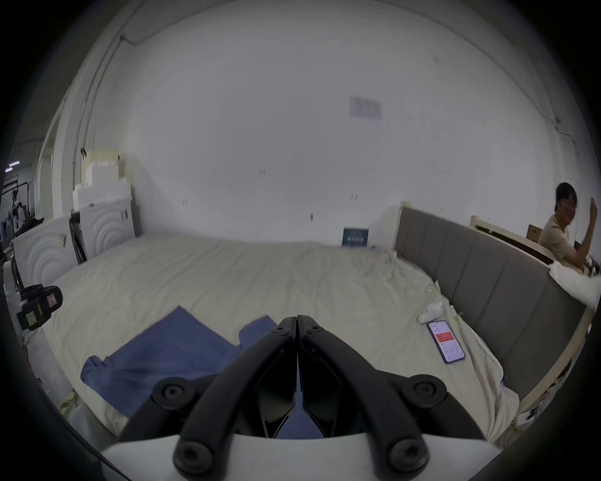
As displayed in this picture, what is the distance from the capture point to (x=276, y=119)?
98.3 cm

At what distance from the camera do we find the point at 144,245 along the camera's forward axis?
0.930 metres

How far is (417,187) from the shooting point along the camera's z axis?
41.14 inches

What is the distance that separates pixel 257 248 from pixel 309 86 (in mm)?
1130

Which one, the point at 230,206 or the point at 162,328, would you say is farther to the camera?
the point at 230,206

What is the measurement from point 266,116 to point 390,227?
113.1cm

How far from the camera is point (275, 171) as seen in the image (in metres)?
1.085

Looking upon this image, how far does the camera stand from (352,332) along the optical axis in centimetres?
44.1

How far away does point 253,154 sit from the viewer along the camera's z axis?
1.059 m

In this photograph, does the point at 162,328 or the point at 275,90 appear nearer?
the point at 162,328

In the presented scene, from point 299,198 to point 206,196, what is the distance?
68.3 centimetres

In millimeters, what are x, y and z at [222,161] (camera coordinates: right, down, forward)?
(-545, -553, 1079)

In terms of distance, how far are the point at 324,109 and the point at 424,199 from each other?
0.935 metres

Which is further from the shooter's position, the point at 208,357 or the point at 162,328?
the point at 162,328

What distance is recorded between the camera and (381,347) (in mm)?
381

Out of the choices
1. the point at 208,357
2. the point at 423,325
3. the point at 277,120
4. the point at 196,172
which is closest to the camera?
the point at 208,357

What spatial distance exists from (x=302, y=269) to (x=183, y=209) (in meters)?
1.077

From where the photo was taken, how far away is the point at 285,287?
646mm

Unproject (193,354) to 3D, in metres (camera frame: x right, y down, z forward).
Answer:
(-0.262, 0.277, 0.325)

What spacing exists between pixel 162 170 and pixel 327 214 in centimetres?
138.5

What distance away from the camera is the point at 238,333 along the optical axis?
0.419m

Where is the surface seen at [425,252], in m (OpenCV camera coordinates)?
(0.595, 0.055, 0.717)

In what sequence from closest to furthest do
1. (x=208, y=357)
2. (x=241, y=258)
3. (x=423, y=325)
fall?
(x=208, y=357)
(x=423, y=325)
(x=241, y=258)
